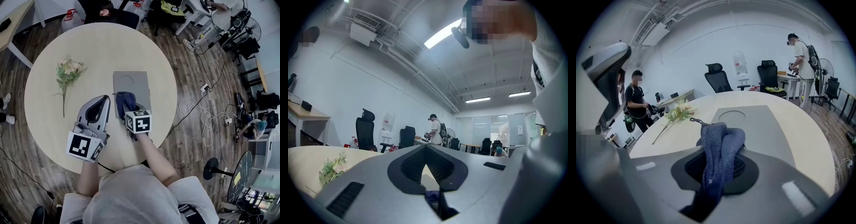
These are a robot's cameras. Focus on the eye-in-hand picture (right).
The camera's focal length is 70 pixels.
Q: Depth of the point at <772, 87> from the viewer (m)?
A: about 1.247 m
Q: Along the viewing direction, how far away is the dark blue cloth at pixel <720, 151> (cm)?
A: about 7.1 cm
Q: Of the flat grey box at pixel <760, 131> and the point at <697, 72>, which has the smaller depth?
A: the flat grey box at pixel <760, 131>
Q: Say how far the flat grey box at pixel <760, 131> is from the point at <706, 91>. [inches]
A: about 76.9 in
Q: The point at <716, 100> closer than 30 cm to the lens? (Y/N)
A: N
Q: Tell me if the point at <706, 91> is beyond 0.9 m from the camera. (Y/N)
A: Y
